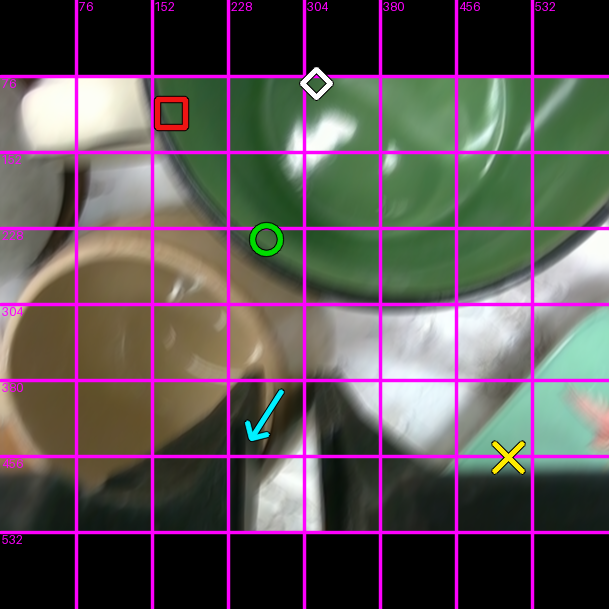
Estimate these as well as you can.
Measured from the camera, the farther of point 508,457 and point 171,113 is point 508,457.
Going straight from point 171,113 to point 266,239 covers 3.1 cm.
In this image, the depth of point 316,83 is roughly 19.8 cm.
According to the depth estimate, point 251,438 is 11.4 cm from the camera.
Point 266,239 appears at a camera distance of 10.6 cm.
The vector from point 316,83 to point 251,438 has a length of 14.5 cm.
